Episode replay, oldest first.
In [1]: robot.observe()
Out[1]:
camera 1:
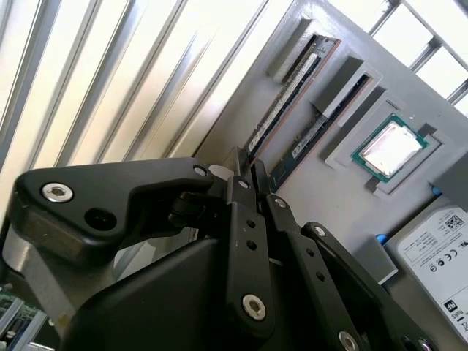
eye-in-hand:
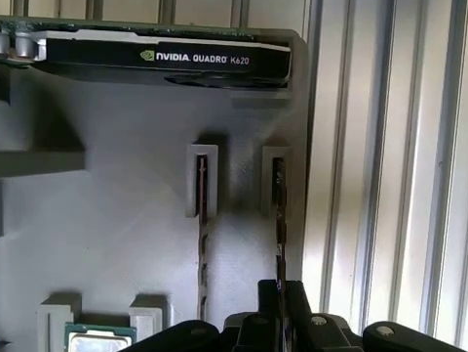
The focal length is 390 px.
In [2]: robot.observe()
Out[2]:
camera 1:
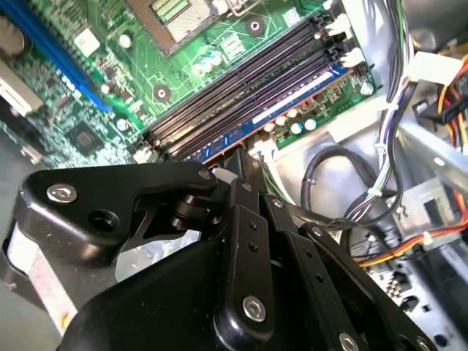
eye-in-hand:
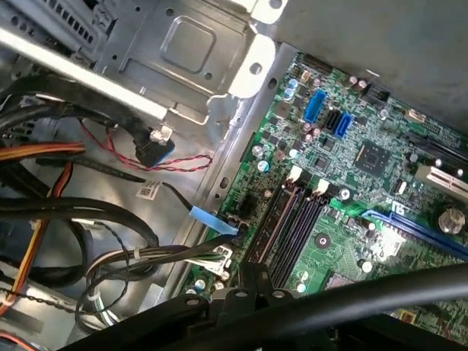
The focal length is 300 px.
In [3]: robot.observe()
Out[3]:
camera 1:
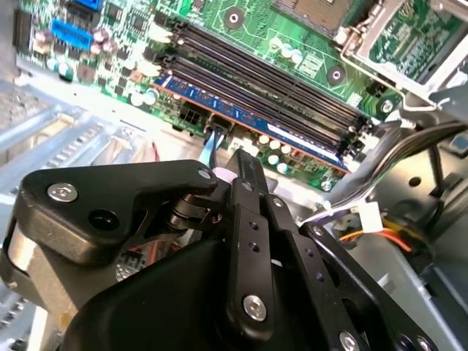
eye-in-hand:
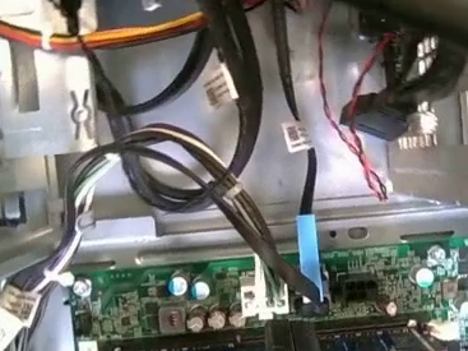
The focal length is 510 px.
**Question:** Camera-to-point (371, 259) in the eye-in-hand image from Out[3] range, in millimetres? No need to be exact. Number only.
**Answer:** 223

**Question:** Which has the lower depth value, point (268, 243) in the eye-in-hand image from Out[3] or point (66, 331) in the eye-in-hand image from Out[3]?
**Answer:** point (268, 243) in the eye-in-hand image from Out[3]

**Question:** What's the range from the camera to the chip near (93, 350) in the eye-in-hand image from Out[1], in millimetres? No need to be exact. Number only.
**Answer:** 203

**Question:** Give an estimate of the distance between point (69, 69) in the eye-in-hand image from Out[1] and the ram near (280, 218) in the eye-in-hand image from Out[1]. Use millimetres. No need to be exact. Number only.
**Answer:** 116

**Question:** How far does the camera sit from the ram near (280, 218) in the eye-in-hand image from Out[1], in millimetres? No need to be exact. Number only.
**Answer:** 197

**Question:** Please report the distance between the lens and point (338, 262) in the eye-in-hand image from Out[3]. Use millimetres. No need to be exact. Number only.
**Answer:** 223

